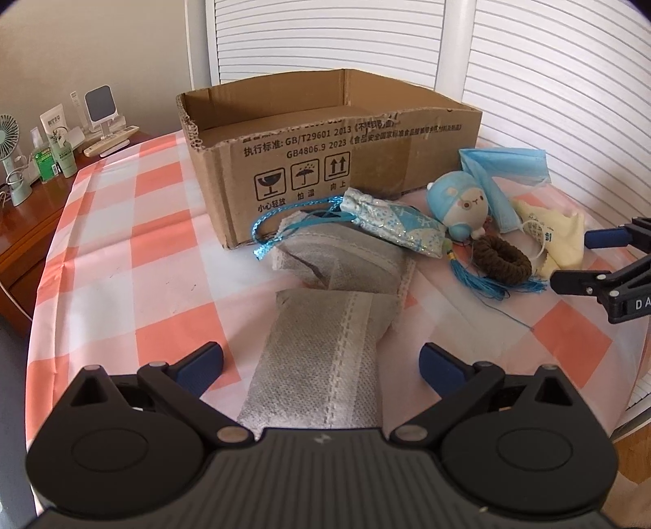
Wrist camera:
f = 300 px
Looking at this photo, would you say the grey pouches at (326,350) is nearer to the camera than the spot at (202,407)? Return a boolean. False
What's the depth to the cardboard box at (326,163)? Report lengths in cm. The cardboard box at (326,163) sits about 19.1 cm away.
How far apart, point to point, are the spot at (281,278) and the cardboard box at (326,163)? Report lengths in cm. ~8.1 cm
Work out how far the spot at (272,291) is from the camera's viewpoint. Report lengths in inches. 7.2 in or so.
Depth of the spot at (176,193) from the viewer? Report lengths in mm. Close to 261 mm.
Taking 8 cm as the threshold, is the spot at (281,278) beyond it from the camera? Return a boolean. True
